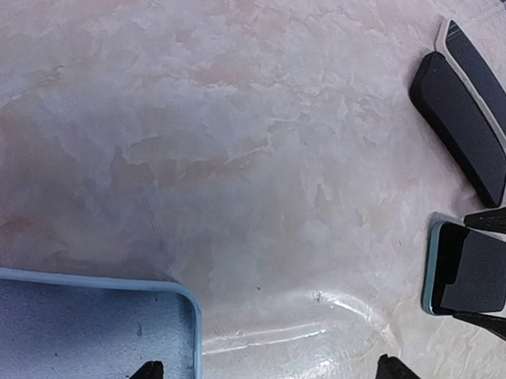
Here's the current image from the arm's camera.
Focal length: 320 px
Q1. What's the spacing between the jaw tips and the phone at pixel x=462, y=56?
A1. 33.5 centimetres

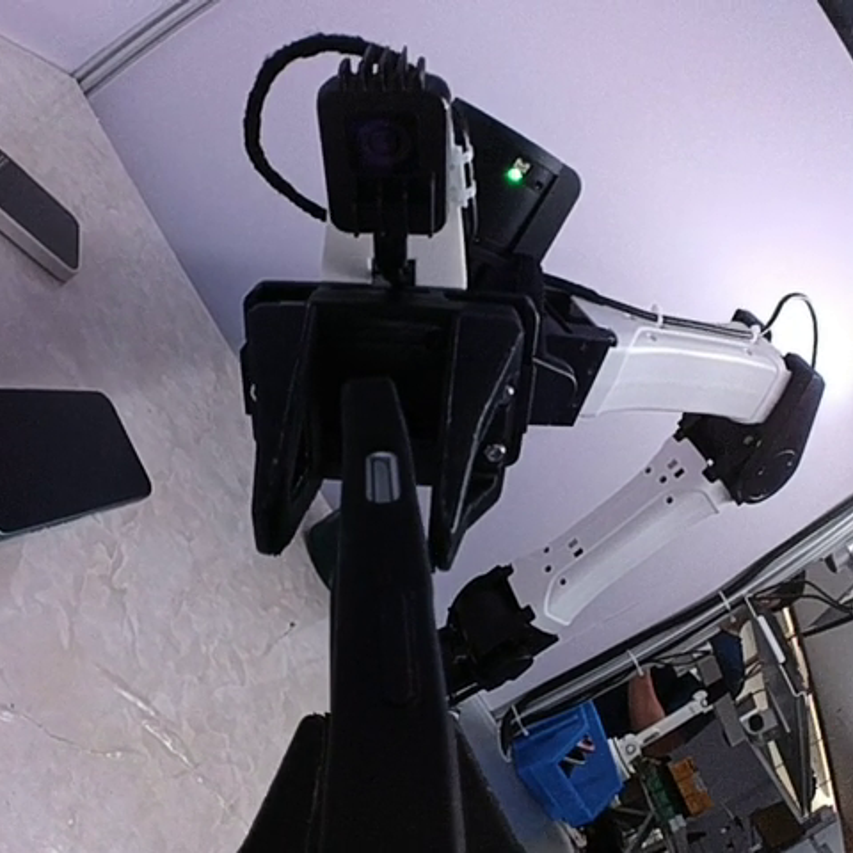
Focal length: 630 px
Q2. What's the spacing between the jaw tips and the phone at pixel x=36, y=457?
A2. 24.2 centimetres

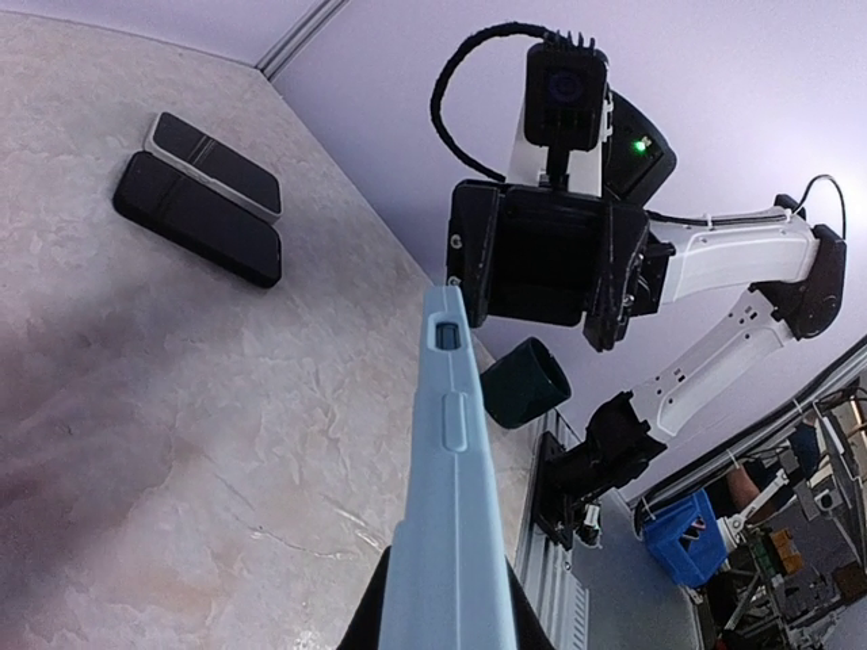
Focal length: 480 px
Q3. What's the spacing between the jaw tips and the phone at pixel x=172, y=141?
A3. 40.2 centimetres

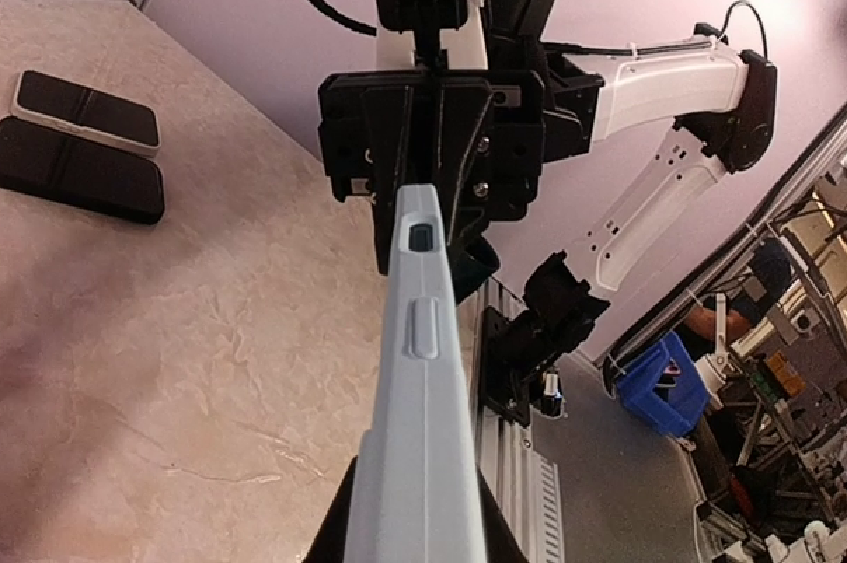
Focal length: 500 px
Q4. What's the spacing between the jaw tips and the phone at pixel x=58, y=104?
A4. 42.8 centimetres

